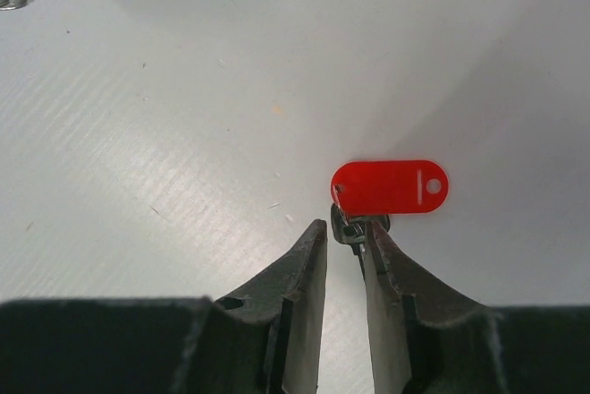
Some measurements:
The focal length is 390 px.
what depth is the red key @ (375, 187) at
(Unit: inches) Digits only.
6.3
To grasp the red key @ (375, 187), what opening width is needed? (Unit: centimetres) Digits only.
2.1
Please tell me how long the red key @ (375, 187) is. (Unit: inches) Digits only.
1.9
